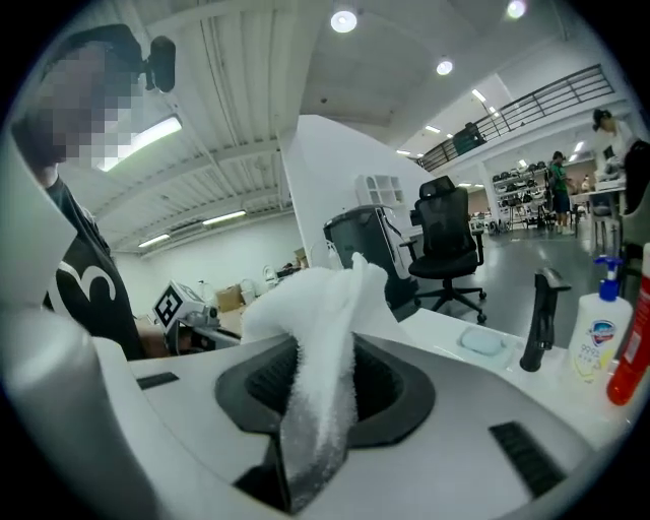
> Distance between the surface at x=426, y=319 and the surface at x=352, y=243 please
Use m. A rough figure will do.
1.0
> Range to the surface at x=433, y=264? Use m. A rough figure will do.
1.1
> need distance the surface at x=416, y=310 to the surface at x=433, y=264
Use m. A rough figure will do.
0.5
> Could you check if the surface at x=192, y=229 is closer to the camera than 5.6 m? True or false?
true
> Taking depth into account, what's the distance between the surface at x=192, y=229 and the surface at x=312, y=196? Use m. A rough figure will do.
4.4
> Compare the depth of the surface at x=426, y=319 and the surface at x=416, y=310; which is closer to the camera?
surface at x=426, y=319
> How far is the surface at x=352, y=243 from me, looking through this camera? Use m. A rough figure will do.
1.4
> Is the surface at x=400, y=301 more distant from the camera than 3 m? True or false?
false
